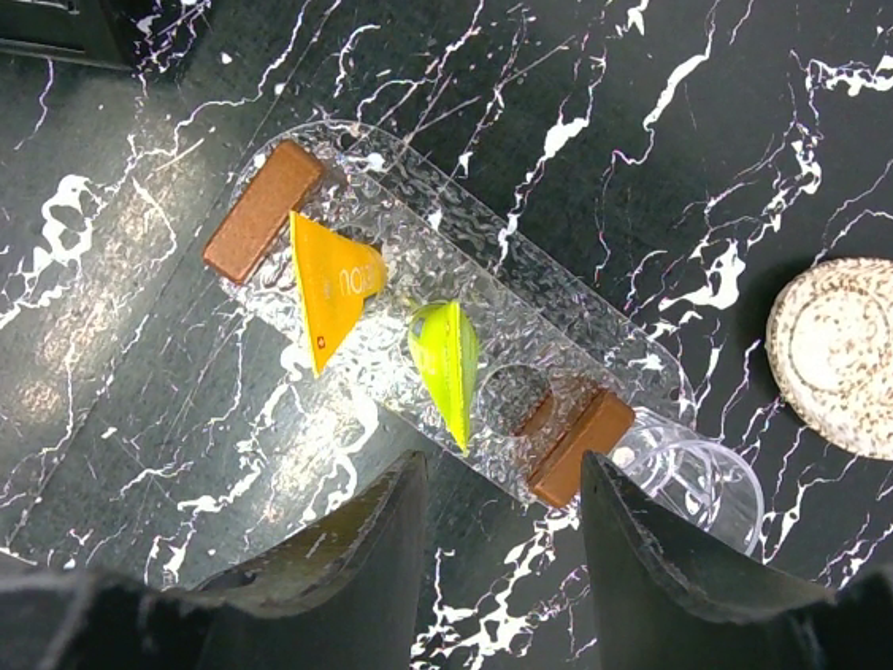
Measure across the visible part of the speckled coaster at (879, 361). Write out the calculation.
Physical size ≈ 12.7 cm
Opposite edges: (877, 259), (877, 458)
Size in pixels = 458 - 259 = 199 px
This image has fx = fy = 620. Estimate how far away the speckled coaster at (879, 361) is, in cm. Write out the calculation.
Distance from the camera = focal length * physical size / size in pixels = 620 * 12.7 / 199 = 39.6 cm
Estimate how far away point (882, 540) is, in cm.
42.9
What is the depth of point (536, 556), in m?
0.390
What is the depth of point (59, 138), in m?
0.295
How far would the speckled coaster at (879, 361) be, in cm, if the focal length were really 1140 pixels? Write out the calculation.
Distance from the camera = focal length * physical size / size in pixels = 1140 * 12.7 / 199 = 72.8 cm
